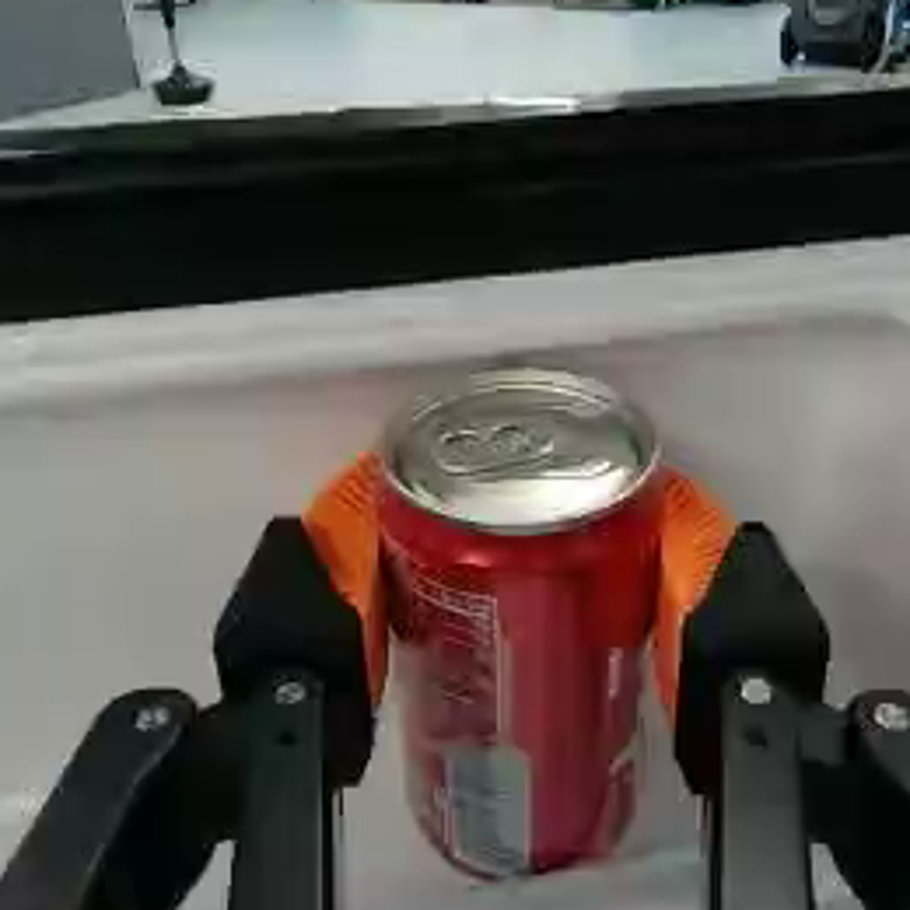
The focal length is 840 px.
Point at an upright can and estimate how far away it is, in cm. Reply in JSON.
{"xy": [523, 680], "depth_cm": 15.3}
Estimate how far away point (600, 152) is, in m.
0.169
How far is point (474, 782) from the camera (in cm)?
16.6
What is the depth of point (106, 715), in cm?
12.1
